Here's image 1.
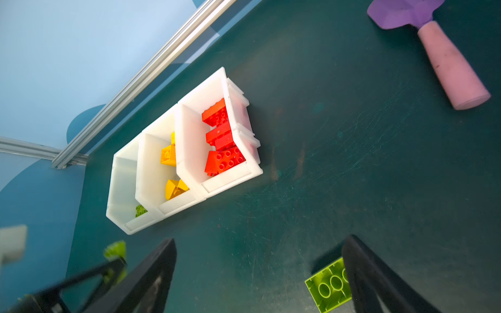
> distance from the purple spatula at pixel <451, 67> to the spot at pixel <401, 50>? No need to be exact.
70 mm.
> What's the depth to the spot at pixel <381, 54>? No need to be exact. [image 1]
250 mm.
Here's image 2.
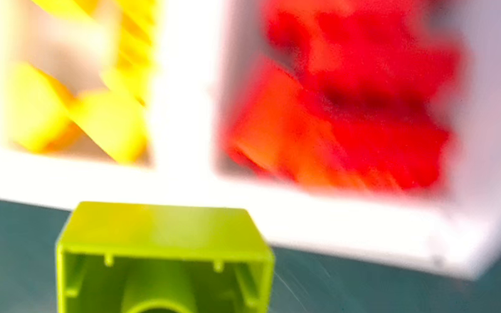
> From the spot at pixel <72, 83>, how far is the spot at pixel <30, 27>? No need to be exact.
41 mm.
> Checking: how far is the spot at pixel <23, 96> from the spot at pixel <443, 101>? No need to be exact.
194 mm.
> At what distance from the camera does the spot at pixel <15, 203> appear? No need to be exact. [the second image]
238 mm.
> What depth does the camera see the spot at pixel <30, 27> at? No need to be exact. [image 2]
236 mm.
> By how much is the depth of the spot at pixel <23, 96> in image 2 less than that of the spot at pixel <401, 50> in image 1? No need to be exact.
32 mm.
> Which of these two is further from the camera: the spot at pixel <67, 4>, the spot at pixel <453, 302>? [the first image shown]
The spot at pixel <67, 4>.
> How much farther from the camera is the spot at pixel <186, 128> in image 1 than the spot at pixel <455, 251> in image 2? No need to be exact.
139 mm.
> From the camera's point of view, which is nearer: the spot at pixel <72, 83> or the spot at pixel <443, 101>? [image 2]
The spot at pixel <443, 101>.
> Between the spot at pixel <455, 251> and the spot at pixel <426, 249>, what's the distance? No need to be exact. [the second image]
10 mm.
